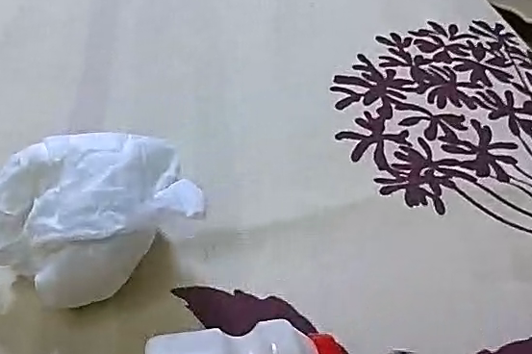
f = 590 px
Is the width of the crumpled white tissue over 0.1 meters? Nope
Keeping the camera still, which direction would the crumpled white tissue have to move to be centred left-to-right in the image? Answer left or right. Right
